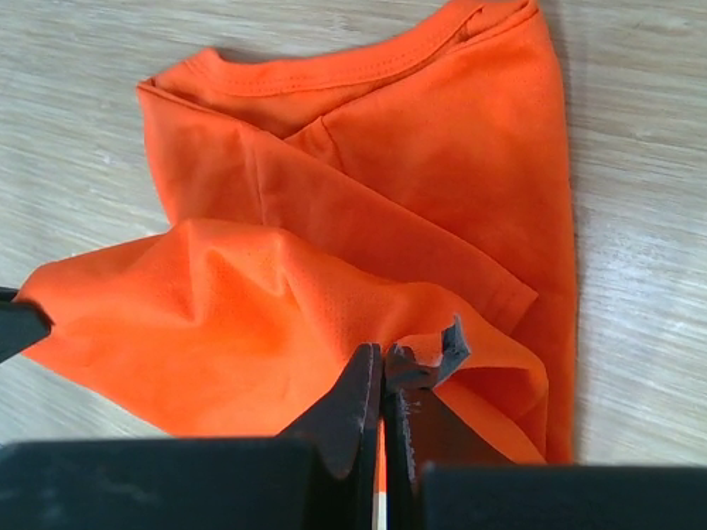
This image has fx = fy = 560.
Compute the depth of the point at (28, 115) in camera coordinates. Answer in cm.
Approximately 37.4 cm.
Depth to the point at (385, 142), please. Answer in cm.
Somewhere near 23.5 cm.
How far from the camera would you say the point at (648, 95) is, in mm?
Maybe 184 mm.
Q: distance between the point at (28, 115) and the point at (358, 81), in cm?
Straight line: 25.4 cm.
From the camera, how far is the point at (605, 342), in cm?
Close to 22.2 cm.
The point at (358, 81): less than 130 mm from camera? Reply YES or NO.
NO
